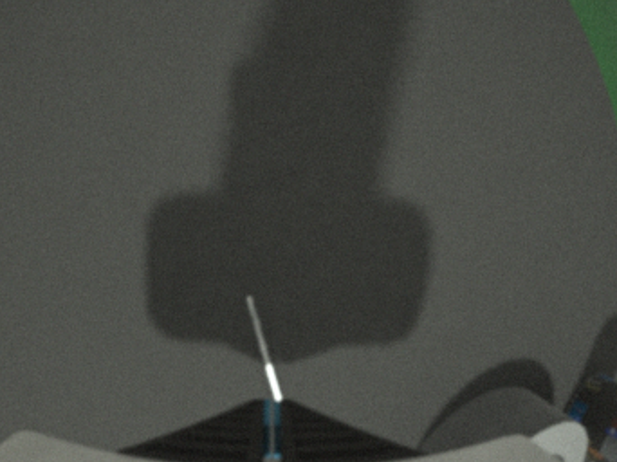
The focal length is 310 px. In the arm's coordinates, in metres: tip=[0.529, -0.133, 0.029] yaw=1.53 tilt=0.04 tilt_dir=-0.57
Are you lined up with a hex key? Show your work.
Hex key: pixel (264, 347)
Going straight down, the gripper lands at: (273, 378)
Error right in the image ≈ -0.005 m
Error up in the image ≈ 0.016 m
Image right, in the arm's axes = (cos(yaw), sin(yaw)) = (cos(1.53), sin(1.53)) = (0.041, 0.999)
Image up, in the arm's axes = (-sin(yaw), cos(yaw)) = (-0.999, 0.041)
Move = error right × image right + error up × image up = -0.005 × (0.041, 0.999) + 0.016 × (-0.999, 0.041) = (-0.016, -0.004) m
Goal = tip + move = (0.529, -0.133) + (-0.016, -0.004) = (0.513, -0.137) m
Length of the move = √((-0.016)² + (-0.004)²) = 0.016 m
Lined up (within 0.02 m)? 0.016 < 0.02, so yes
